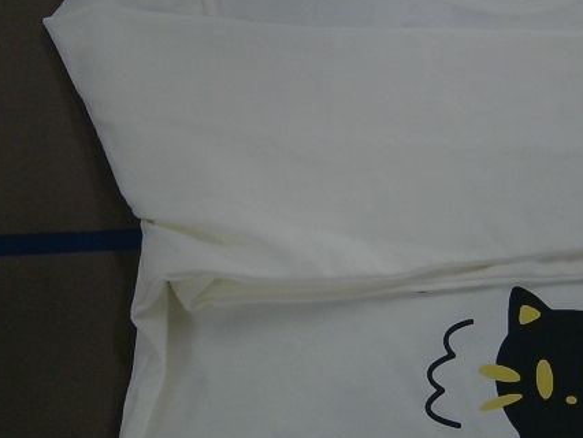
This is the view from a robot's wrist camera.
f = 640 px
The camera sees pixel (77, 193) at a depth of 0.31 m.
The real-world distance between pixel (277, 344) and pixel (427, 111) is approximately 0.15 m.
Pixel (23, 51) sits 0.33 m from the camera.
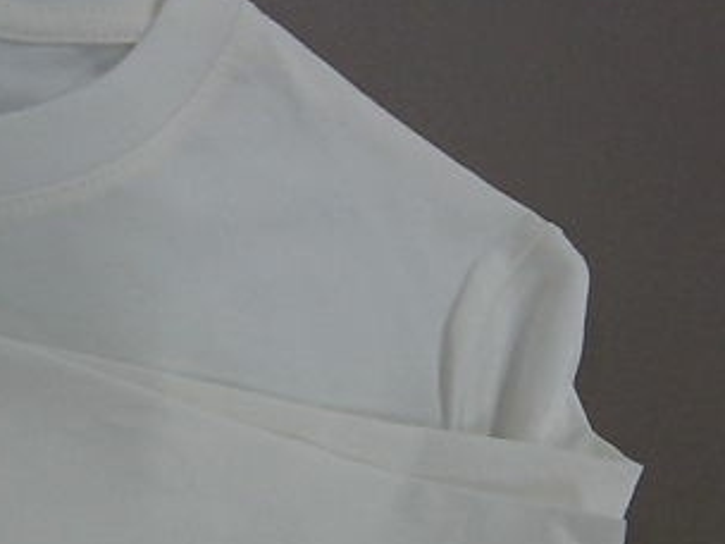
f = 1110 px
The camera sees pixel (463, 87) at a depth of 0.35 m.
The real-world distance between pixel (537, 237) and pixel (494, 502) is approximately 0.09 m.
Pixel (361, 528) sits 0.29 m from the camera.
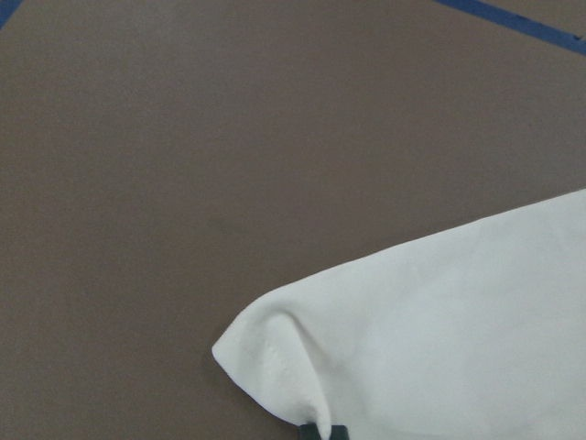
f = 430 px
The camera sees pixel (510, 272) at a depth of 0.18 m.
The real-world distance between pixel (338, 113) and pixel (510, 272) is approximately 0.10 m.
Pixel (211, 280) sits 0.18 m from the camera.
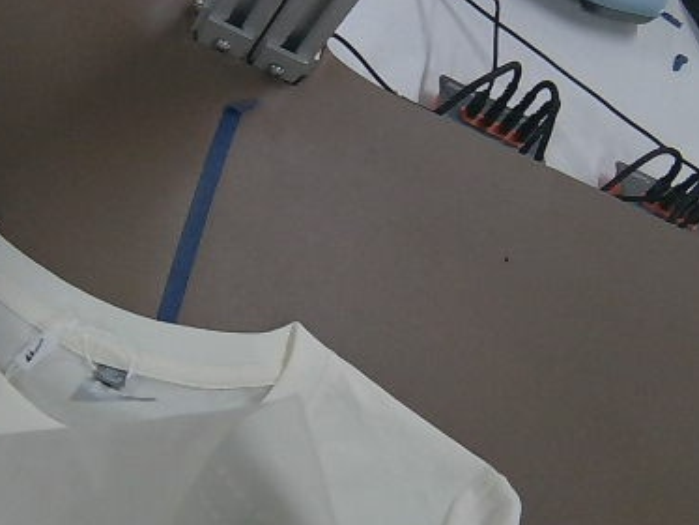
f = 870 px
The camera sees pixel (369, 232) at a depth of 0.49 m.
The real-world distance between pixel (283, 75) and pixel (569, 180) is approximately 0.21 m.
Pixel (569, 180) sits 0.58 m from the camera.
